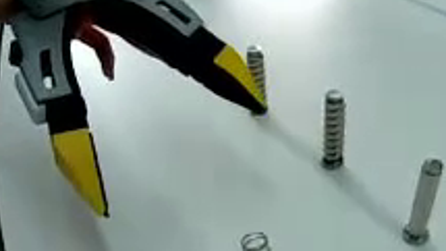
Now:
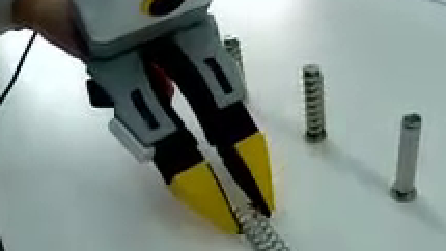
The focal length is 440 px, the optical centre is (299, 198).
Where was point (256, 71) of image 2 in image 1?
[278, 89]
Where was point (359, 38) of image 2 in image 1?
[387, 57]
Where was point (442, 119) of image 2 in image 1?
out of view
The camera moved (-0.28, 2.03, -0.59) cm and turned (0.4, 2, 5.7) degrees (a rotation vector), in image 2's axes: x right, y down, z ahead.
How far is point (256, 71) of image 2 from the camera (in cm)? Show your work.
Match in image 1: (278, 89)
Lens distortion: too large to triangulate
Depth: about 41.1 cm
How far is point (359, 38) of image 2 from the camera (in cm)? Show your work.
Match in image 1: (387, 57)
Lens distortion: too large to triangulate
Depth: about 45.3 cm
